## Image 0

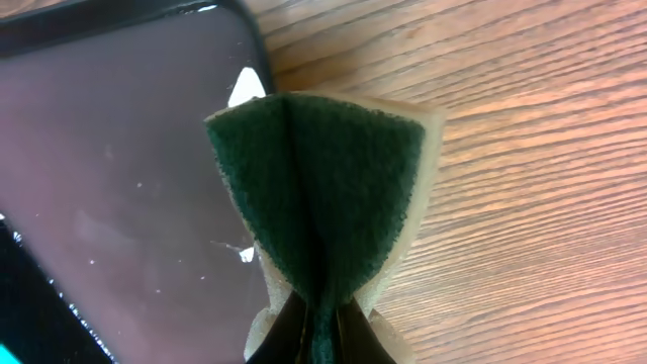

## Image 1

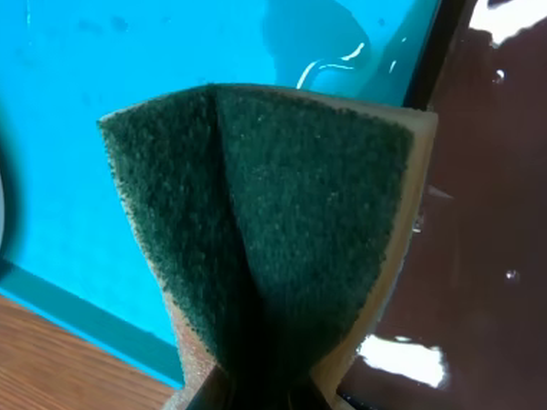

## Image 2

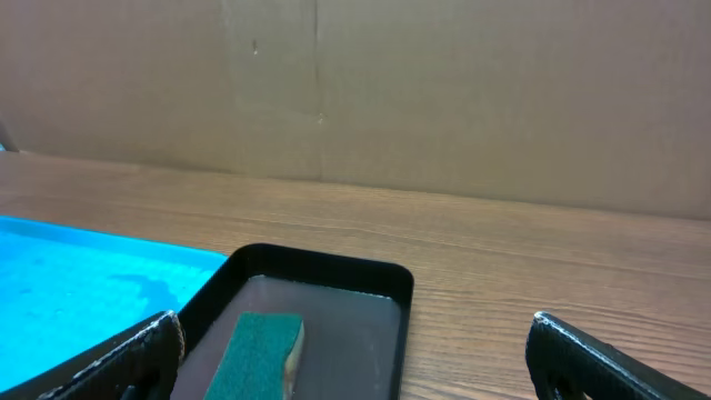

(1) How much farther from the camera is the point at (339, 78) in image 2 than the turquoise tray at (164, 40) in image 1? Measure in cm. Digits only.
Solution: 34.1
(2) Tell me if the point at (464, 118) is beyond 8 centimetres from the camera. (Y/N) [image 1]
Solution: Y
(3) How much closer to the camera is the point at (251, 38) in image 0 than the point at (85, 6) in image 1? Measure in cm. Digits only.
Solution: 8.1
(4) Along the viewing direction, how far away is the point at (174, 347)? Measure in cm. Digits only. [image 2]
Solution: 9.4
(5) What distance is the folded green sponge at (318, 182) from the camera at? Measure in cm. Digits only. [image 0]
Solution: 8.8
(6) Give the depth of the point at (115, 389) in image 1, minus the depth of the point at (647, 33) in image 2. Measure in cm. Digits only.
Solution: -14.8
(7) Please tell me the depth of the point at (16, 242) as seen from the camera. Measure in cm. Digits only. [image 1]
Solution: 30.0
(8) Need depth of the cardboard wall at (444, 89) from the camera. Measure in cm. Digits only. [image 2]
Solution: 54.3
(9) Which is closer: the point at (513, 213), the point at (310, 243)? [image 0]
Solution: point at (310, 243)
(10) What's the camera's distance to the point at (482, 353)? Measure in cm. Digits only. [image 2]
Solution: 31.2
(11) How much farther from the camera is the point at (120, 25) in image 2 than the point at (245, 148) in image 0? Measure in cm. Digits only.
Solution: 51.6
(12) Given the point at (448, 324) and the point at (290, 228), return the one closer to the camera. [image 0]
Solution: point at (290, 228)
